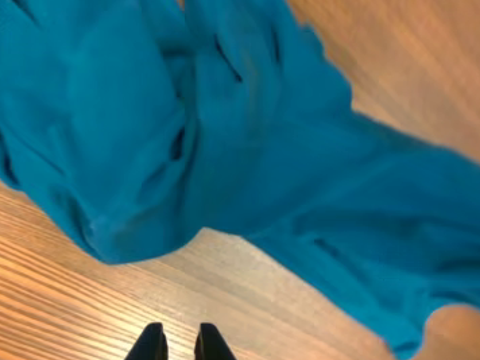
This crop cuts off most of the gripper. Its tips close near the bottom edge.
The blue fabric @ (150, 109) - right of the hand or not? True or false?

False.

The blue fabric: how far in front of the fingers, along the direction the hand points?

Estimated 22.7 cm.

